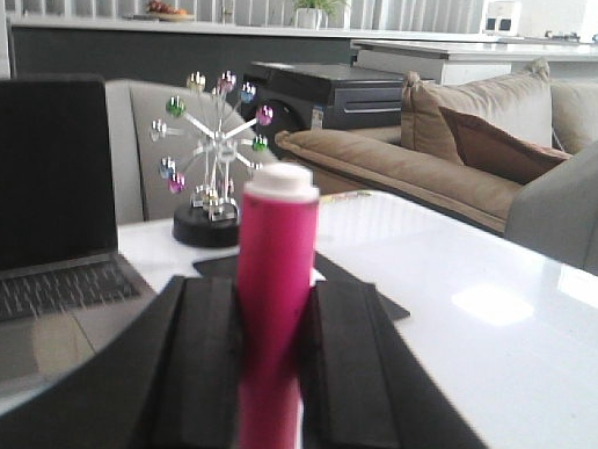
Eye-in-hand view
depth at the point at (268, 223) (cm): 10.2
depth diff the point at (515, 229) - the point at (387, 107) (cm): -101.4
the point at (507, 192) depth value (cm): 134.5
